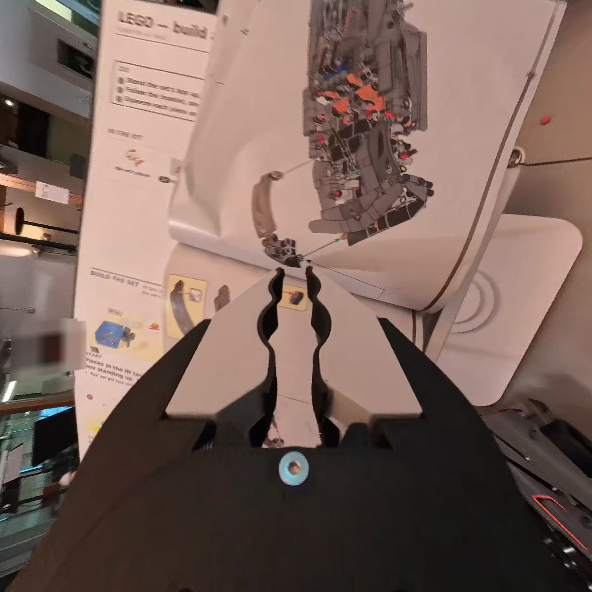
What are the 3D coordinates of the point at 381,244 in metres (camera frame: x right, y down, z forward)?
(0.054, -0.032, 0.156)

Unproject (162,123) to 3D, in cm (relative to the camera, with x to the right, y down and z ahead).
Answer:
(-10.4, -13.4, 19.3)

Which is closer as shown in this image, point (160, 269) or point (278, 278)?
point (278, 278)

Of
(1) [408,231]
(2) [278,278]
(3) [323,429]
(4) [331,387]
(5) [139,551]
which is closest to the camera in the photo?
(5) [139,551]

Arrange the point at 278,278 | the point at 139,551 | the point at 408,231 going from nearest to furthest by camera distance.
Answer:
the point at 139,551 → the point at 278,278 → the point at 408,231

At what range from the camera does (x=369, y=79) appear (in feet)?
0.535

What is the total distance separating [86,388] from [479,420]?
0.313m

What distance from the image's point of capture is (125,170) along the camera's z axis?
20.1 cm

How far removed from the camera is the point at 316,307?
0.107 metres

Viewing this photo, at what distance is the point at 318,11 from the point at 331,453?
0.254 metres

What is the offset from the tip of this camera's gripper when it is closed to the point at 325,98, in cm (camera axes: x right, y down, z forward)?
(2.0, -11.5, 1.3)

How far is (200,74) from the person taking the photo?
0.184m

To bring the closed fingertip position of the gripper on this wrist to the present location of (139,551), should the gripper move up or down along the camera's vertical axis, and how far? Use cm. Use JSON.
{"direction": "down", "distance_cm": 5.6}

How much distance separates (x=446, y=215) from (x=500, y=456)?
0.132 meters

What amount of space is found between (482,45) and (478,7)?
0.095 feet

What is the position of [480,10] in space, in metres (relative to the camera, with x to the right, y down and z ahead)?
(0.120, -0.186, 0.162)

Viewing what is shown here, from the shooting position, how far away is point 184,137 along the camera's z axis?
19.2 centimetres

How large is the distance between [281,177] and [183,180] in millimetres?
69

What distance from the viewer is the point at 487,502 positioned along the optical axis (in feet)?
0.157

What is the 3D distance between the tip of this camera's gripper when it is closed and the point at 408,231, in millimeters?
73

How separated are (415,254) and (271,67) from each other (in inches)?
6.28

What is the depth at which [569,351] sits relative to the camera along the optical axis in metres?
0.247

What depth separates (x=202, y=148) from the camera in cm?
17.1

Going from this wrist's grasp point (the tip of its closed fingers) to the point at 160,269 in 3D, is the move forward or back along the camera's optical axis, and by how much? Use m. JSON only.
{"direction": "forward", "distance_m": 0.057}

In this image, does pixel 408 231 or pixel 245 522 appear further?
pixel 408 231

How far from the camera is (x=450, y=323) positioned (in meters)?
0.173

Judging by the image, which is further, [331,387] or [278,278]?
[278,278]
